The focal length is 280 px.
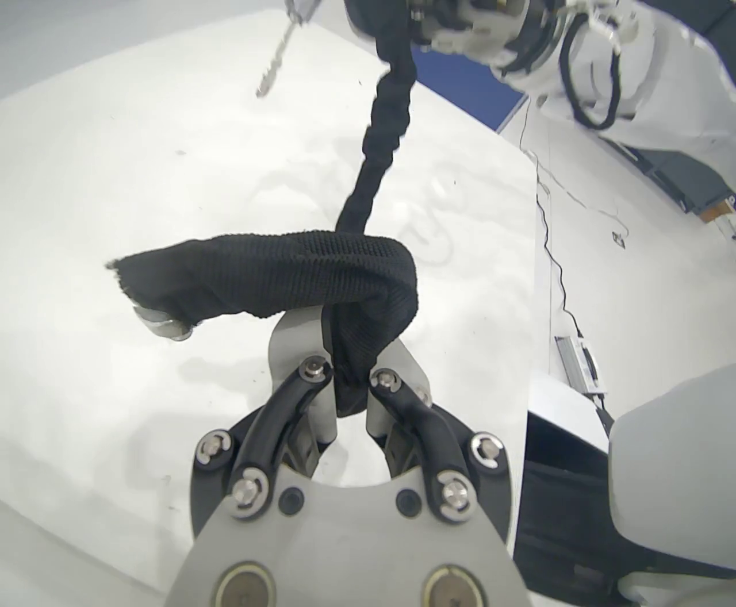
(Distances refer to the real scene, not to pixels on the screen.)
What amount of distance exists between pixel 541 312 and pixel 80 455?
1.561 m

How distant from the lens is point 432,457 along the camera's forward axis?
0.221 feet

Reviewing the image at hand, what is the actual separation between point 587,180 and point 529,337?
2.949 m

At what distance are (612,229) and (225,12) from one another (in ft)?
8.921

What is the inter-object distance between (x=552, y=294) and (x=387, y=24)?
1583mm

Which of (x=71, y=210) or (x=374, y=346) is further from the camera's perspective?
(x=71, y=210)

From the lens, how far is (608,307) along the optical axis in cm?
149.9

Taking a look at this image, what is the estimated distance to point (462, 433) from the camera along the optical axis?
80 mm

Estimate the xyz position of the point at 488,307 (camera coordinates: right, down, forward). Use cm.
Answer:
(15.1, 0.0, 30.1)

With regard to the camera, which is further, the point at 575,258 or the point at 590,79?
the point at 575,258

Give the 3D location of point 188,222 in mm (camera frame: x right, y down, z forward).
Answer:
(-139, -73, 229)

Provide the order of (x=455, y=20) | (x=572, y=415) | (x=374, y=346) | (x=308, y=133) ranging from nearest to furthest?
(x=374, y=346) < (x=455, y=20) < (x=308, y=133) < (x=572, y=415)

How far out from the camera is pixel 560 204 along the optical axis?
188.9 cm

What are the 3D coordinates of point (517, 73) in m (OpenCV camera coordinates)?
(0.139, -0.196, 0.215)

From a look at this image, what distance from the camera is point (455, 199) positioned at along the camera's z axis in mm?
375

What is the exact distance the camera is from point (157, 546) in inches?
5.33

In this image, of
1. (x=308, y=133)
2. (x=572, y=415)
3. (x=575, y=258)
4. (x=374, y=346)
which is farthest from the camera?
(x=575, y=258)

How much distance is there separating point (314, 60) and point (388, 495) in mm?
586

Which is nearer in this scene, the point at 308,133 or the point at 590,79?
the point at 590,79

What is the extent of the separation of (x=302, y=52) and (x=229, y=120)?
253mm

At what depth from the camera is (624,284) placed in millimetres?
1686

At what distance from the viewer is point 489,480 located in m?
0.066

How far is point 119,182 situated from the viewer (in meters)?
0.225
